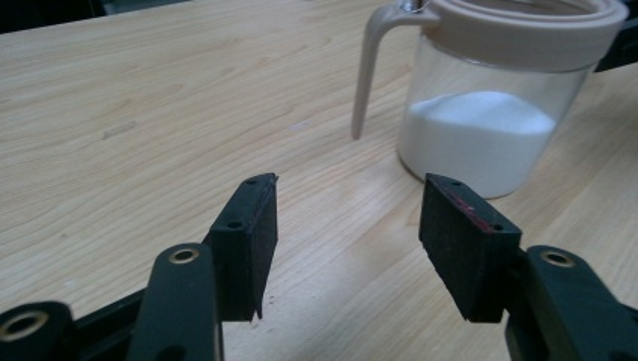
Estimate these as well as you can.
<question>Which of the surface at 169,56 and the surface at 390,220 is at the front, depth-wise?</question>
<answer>The surface at 390,220.</answer>
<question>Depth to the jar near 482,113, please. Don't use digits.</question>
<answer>Fifteen centimetres.</answer>
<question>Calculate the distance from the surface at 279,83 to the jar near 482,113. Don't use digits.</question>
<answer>Seventeen centimetres.</answer>
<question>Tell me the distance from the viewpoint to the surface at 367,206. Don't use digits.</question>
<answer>Eighteen centimetres.</answer>
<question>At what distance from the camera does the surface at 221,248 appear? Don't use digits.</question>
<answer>Seven centimetres.</answer>
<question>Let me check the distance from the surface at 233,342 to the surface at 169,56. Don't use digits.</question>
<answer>Twenty-nine centimetres.</answer>
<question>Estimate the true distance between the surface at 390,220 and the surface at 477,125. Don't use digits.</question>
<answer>Six centimetres.</answer>
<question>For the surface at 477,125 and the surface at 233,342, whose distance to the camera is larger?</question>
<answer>The surface at 477,125.</answer>
